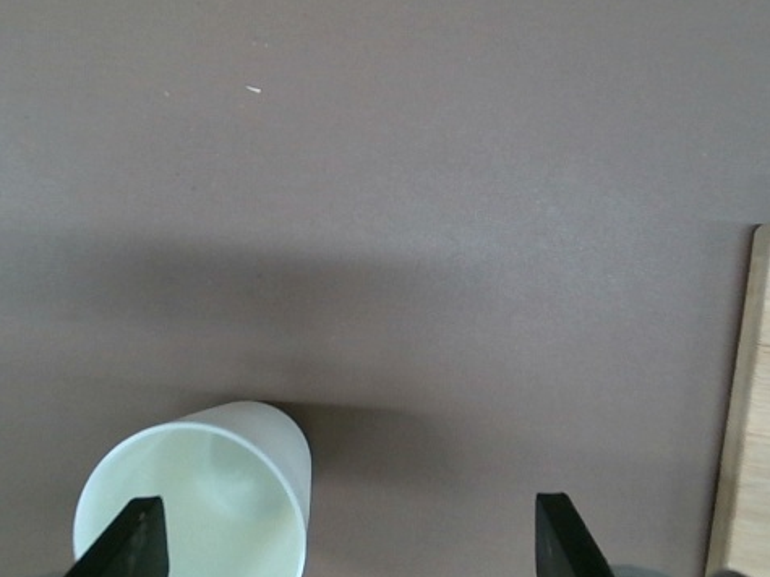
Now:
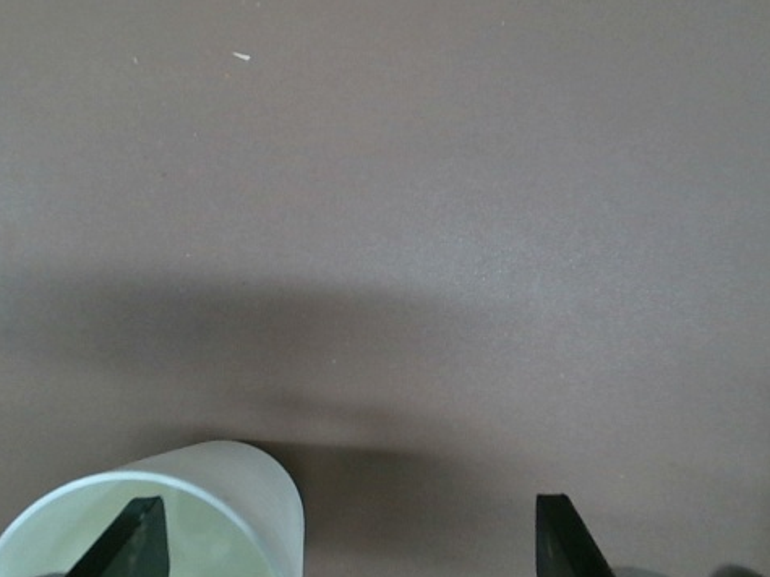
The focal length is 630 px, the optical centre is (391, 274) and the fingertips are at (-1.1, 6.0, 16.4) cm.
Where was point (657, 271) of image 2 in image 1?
[594, 263]
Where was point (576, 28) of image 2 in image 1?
[530, 61]
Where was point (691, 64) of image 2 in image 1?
[625, 90]
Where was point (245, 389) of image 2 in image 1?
[264, 358]
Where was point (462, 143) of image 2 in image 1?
[436, 160]
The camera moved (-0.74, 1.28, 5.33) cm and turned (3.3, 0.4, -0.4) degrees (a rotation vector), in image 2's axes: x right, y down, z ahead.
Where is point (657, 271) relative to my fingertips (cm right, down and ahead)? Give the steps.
Match in image 1: (594, 263)
Lens distortion: small
Corrected for the turn = (594, 263) rotated by (-3.3, -0.4, 0.4) degrees = (589, 301)
Parallax in x = 589 - 657 = -68 px
Pixels from centre = 589 - 391 = 198 px
Depth = (focal length * move right - pixels from centre * move ahead) / parallax = (630 * (-0.74) - 198 * 5.33) / (-68) = (-466.2 - 1055.34) / (-68) = -1521.54 / (-68) = 22.4 cm
Right of the camera = (x - centre x) * depth / focal length = (657 - 391) * 22.4 / 630 = 9.5 cm
Down from the camera = (y - centre y) * depth / focal length = (271 - 274) * 22.4 / 630 = -0.1 cm
From the fingertips = (right, down, depth) - fingertips = (9.5, -0.1, 22.4) - (-1.1, 6.0, 16.4) = (10.6, -6.1, 6.0) cm
If I closed now, would that point be between the fingertips? no
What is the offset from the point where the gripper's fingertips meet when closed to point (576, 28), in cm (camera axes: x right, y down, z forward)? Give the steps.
Match in image 1: (530, 61)
Lens distortion: small
Corrected for the turn = (530, 61) rotated by (-3.3, -0.4, 0.4) degrees = (524, 102)
Parallax in y = 102 - 28 = 74 px
Pixels from centre = 102 - 274 = -172 px
Depth = (focal length * move down - pixels from centre * move ahead) / parallax = (630 * 1.28 - (-172) * 5.33) / 74 = (806.4 - (-916.76)) / 74 = 1723.16 / 74 = 23.3 cm
Right of the camera: about 6.9 cm
Down from the camera: about -9.2 cm
From the fingertips = (right, down, depth) - fingertips = (6.9, -9.2, 23.3) - (-1.1, 6.0, 16.4) = (8.0, -15.2, 6.9) cm
If I closed now, would that point be between the fingertips? no
